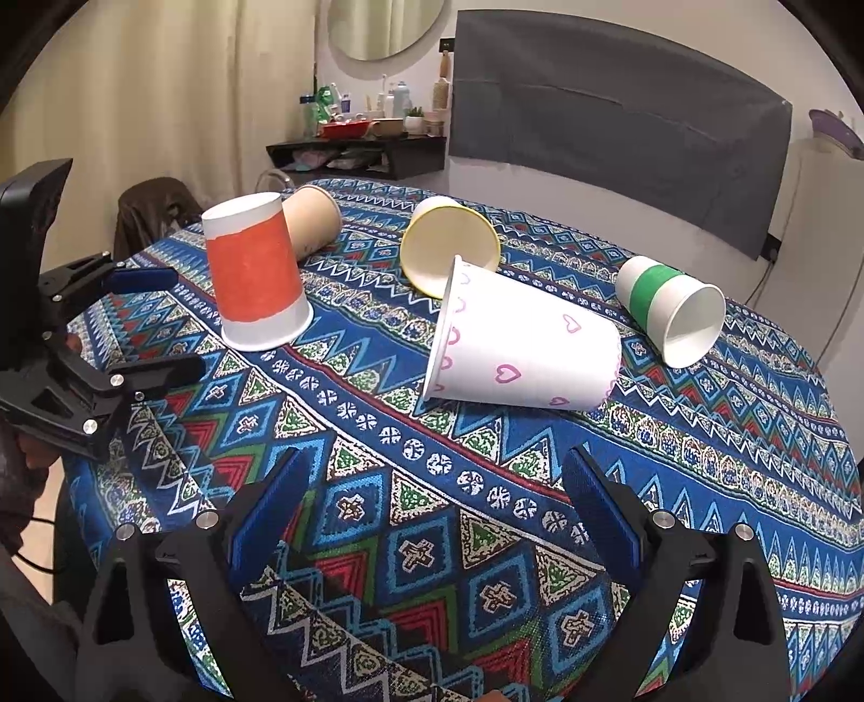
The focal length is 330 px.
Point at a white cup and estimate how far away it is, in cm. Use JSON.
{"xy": [508, 342], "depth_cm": 13.7}
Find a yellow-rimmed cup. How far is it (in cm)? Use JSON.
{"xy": [442, 230], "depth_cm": 22.8}
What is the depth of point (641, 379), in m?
0.204
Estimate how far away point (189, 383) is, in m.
0.134
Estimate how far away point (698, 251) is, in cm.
77.5
